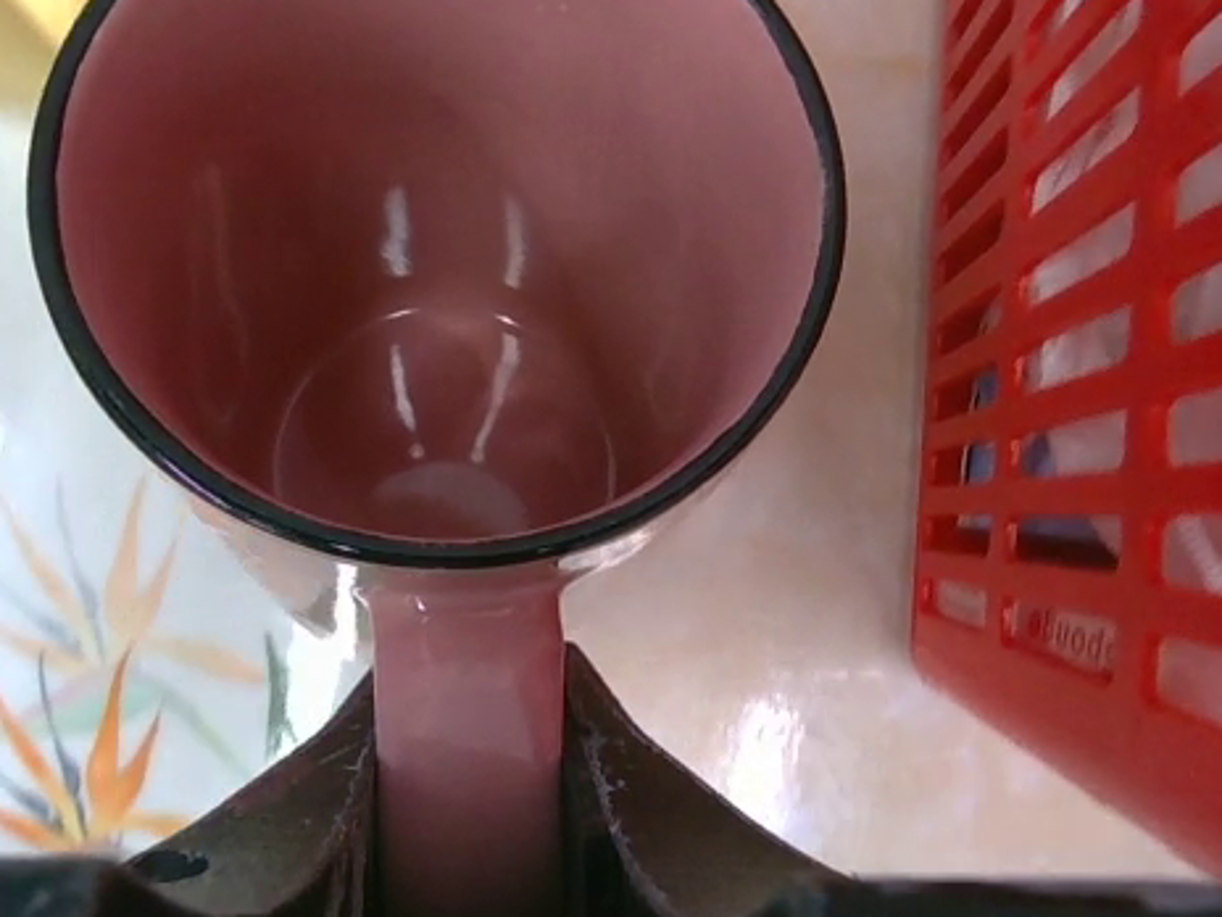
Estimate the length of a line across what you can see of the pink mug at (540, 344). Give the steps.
Physical size ≈ 7.2 cm
Opposite edges: (214, 522), (841, 181)
Apparent size = √((841 - 214)² + (522 - 181)²) = 714 px
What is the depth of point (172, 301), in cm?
12.6
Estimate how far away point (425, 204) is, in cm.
15.7
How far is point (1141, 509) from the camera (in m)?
0.135
